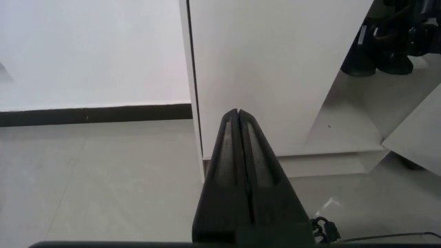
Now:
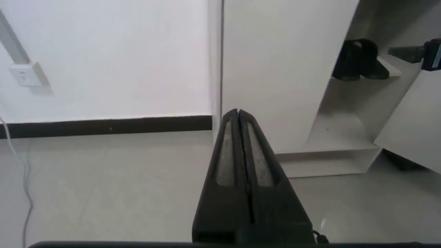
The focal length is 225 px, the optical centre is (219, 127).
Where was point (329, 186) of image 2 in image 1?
[326, 189]
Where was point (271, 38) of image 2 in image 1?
[257, 25]
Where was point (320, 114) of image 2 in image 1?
[322, 110]
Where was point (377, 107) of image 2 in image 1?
[392, 105]
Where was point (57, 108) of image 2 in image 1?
[22, 96]
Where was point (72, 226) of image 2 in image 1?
[40, 231]
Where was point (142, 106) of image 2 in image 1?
[119, 94]
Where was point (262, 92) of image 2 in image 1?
[248, 93]
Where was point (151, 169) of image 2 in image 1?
[130, 165]
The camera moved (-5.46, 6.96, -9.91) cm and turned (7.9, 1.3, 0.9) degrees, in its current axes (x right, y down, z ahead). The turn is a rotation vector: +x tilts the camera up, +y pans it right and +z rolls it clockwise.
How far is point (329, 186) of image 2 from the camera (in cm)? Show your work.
Same point in image 1: (326, 189)
Lens distortion: small
With the camera's turn undone = (326, 189) rotated by (-7.9, -1.3, -0.9) degrees = (326, 221)
Parallax in y = 221 − 186 = 35 px
Pixels from centre = 221 − 127 = 94 px
Depth = (focal length × move down − pixels from centre × move ahead) / parallax = (225 × 6.96 − 94 × (-9.91)) / 35 = (1566 − (-931.54)) / 35 = 2497.54 / 35 = 71.4 cm
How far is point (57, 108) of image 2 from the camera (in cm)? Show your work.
Same point in image 1: (22, 96)
Lens distortion: small
With the camera's turn undone = (22, 96) rotated by (-7.9, -1.3, -0.9) degrees = (14, 130)
Parallax in x = 14 − 57 = -43 px
Pixels from centre = 14 − 219 = -205 px
Depth = (focal length × move right − pixels from centre × move ahead) / parallax = (225 × (-5.46) − (-205) × (-9.91)) / (-43) = (-1228.5 − 2031.55) / (-43) = -3260.05 / (-43) = 75.8 cm
